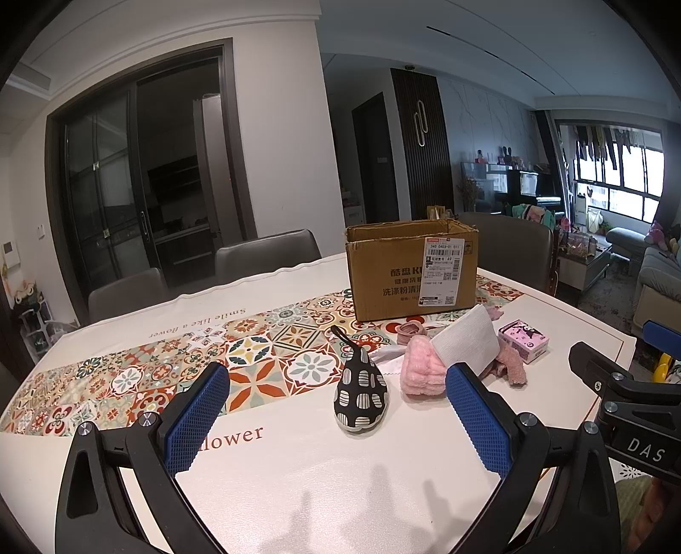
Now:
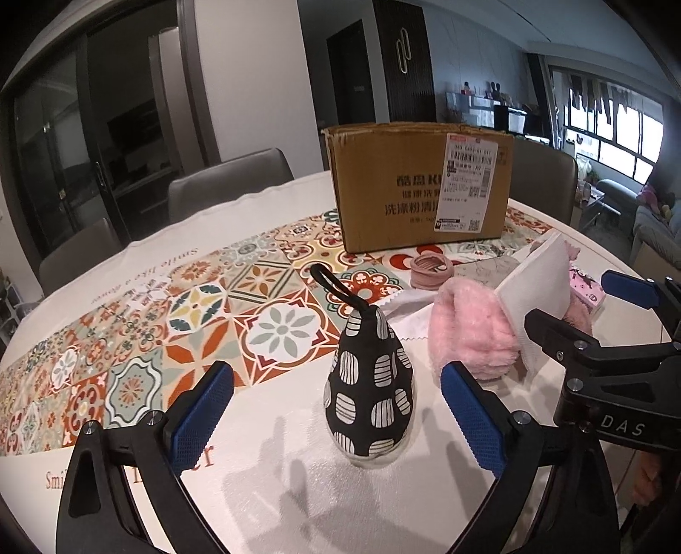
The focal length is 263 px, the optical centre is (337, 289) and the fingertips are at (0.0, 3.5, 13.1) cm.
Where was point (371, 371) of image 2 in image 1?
[357, 377]
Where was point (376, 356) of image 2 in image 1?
[360, 370]
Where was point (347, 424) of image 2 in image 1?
[344, 407]
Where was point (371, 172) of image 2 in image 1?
[373, 268]
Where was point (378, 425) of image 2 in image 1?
[360, 407]
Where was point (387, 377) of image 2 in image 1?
[366, 382]
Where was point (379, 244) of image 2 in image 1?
[379, 315]
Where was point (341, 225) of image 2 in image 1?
[354, 301]
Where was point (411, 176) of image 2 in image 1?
[400, 269]
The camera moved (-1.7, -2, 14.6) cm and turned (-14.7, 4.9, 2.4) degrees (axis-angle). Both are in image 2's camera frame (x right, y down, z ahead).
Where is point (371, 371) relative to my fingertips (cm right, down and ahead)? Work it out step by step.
In image 1: (357, 377)
Lens distortion: small
Without the rotation = (357, 377) rotated by (14.7, -4.9, -2.4) degrees = (336, 306)
Parallax in y = 306 - 371 = -65 px
Pixels from centre = 306 - 289 = 17 px
Depth = (focal length * move down - pixels from centre * move ahead) / parallax = (263 * (-2) - 17 * 14.6) / (-65) = (-526 - 248.2) / (-65) = -774.2 / (-65) = 11.9 cm
Right of the camera = (x - centre x) * depth / focal length = (371 - 337) * 11.9 / 263 = 1.5 cm
Down from the camera = (y - centre y) * depth / focal length = (371 - 289) * 11.9 / 263 = 3.7 cm
Offset = (right, down, depth) - fingertips = (1.5, 3.7, 11.9) - (0.0, 3.5, 13.1) = (1.5, 0.2, -1.2) cm
Between the fingers? yes
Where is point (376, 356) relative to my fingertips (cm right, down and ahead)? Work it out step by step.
In image 1: (360, 370)
Lens distortion: small
Without the rotation = (360, 370) rotated by (14.7, -4.9, -2.4) degrees = (339, 299)
Parallax in y = 299 - 356 = -57 px
Pixels from centre = 299 - 289 = 10 px
Depth = (focal length * move down - pixels from centre * move ahead) / parallax = (263 * (-2) - 10 * 14.6) / (-57) = (-526 - 146) / (-57) = -672 / (-57) = 11.8 cm
Right of the camera = (x - centre x) * depth / focal length = (376 - 337) * 11.8 / 263 = 1.7 cm
Down from the camera = (y - centre y) * depth / focal length = (356 - 289) * 11.8 / 263 = 3.0 cm
Offset = (right, down, depth) - fingertips = (1.7, 3.0, 11.8) - (0.0, 3.5, 13.1) = (1.7, -0.5, -1.3) cm
Between the fingers? yes
